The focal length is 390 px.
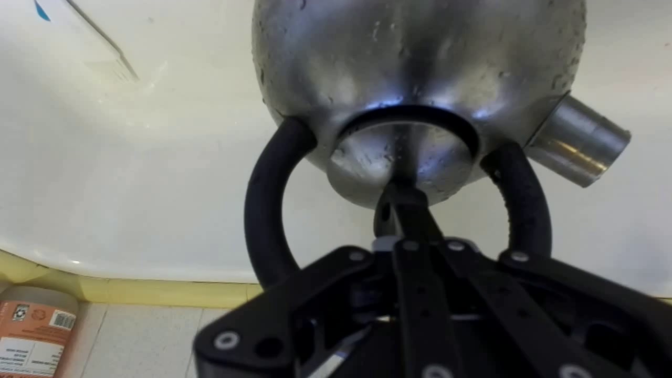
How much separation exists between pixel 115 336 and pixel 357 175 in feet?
1.165

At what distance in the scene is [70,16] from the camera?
0.297 meters

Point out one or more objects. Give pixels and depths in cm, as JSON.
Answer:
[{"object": "black arched handle", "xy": [268, 205], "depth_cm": 14.7}, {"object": "round lid", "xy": [362, 163], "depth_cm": 16.2}]

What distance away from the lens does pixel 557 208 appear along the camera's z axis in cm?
32.0

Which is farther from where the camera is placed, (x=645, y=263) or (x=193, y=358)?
(x=645, y=263)

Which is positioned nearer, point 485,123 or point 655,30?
point 485,123

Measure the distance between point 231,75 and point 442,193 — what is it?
243 millimetres

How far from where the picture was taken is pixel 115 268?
0.380 m

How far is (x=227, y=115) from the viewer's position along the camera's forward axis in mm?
387

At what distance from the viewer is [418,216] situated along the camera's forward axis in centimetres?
15.2

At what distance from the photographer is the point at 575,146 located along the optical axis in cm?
17.4

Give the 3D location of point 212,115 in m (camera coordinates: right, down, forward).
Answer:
(-0.127, -0.076, 0.388)

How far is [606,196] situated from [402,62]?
0.273 meters

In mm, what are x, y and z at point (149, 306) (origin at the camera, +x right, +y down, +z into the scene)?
(-195, 119, 396)

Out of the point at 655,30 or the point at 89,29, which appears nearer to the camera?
the point at 655,30

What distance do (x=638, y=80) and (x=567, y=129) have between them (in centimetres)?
19.7

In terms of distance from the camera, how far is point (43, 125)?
1.175 feet

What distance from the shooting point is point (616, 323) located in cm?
9.7
